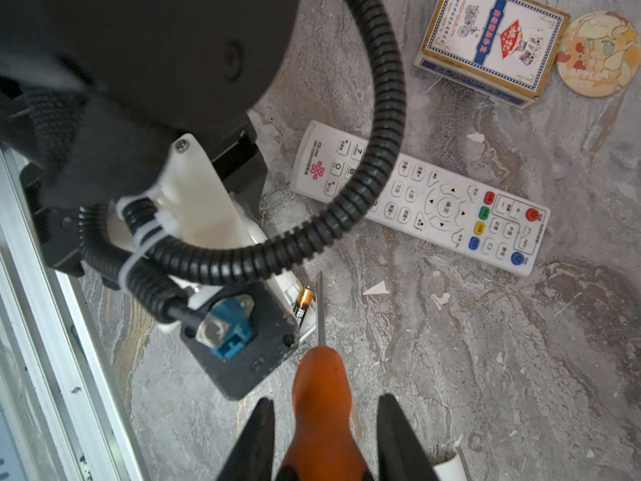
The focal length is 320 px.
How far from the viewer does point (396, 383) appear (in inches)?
9.62

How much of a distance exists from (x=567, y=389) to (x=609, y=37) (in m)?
0.245

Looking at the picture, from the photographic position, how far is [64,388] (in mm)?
259

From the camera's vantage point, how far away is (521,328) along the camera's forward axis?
0.785 ft

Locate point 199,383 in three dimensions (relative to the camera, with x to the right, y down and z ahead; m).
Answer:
(-0.096, 0.106, 0.252)

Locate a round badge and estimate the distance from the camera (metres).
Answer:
[598,53], 0.226 metres

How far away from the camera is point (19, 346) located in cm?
25.9

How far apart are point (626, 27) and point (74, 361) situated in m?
0.485

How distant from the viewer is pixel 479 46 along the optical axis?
0.219m

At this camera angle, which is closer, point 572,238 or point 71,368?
point 572,238

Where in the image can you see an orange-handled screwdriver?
(320, 373)

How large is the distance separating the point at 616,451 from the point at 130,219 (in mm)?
351

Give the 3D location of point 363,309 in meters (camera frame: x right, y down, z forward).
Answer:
(0.033, 0.050, 0.245)

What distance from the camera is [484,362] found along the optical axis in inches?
9.49

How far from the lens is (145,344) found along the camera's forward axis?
0.254 m

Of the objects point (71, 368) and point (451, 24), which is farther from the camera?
point (71, 368)

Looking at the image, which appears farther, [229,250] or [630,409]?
[630,409]

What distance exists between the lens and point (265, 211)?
24.7cm

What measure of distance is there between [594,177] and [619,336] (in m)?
0.113
